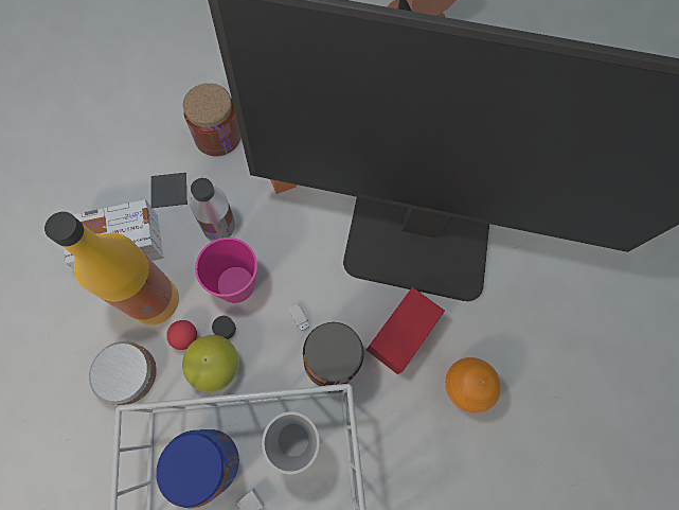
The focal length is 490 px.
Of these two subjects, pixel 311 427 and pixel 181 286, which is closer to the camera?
pixel 311 427

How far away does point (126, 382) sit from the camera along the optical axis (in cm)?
66.5

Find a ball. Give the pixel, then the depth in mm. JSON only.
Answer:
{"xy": [181, 334], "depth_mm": 684}

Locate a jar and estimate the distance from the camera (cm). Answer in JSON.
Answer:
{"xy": [197, 467], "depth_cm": 56.5}

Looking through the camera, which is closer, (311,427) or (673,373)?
(311,427)

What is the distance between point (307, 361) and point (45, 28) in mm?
822

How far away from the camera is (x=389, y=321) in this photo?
2.305ft

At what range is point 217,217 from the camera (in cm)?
68.4

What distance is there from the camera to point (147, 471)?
0.658m

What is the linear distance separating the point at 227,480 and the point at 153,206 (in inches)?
17.17

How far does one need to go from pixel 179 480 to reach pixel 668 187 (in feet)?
2.031

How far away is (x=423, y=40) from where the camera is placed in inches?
15.52

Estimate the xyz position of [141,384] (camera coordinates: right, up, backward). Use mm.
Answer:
(-273, -177, -666)

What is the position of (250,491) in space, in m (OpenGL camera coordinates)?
(-0.117, -0.306, -0.642)

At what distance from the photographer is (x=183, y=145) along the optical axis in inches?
32.61

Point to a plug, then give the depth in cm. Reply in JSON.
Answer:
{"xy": [299, 317], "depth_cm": 73.4}

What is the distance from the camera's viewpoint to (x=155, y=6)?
92.5 centimetres

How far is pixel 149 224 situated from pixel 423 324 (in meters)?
0.428

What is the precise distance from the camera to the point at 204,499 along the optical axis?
0.555 metres

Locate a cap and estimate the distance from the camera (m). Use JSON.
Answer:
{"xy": [224, 327], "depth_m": 0.710}
